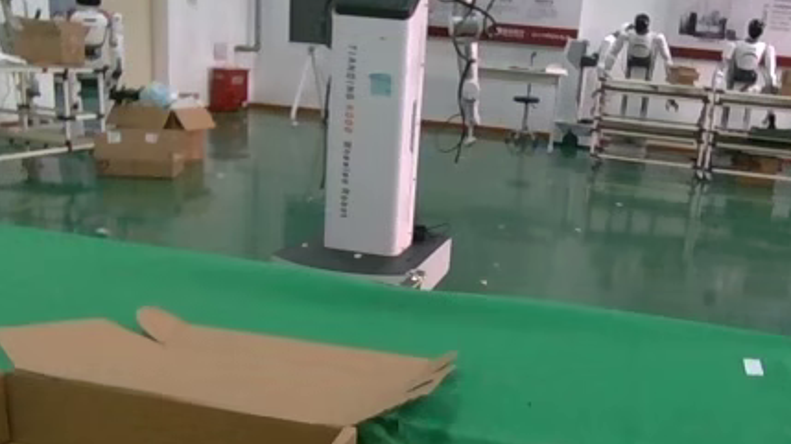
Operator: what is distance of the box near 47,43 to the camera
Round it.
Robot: 4.8 metres
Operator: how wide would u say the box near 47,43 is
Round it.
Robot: 0.3 metres
